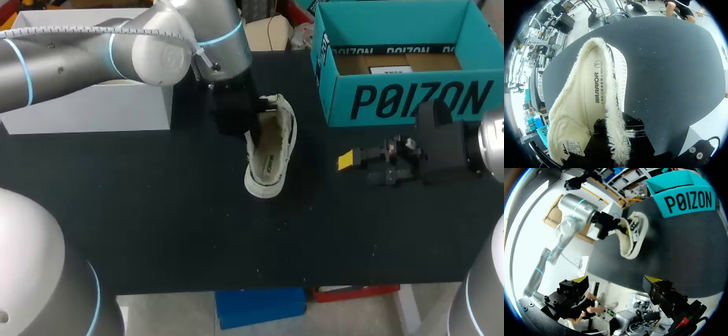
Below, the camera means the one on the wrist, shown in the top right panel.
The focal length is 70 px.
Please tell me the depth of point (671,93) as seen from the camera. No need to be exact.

152 mm

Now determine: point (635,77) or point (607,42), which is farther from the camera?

point (607,42)

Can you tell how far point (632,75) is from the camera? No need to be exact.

189 mm

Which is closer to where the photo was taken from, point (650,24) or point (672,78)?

point (672,78)

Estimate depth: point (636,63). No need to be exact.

188 mm

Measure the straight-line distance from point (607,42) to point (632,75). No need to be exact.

144 mm

